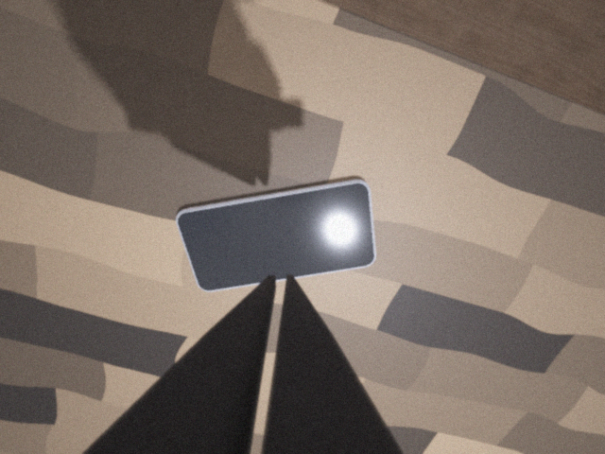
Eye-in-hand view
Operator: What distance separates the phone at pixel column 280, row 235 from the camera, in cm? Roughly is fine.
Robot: 19 centimeters
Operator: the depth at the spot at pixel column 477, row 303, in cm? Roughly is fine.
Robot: 23 centimeters
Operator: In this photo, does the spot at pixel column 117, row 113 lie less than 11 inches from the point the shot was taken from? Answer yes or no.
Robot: Yes
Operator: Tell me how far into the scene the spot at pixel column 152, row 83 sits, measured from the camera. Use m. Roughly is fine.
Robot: 0.17 meters
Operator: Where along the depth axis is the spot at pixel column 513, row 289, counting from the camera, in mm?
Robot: 222 millimeters
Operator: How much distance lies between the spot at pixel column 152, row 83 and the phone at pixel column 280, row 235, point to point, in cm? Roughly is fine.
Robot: 13 centimeters
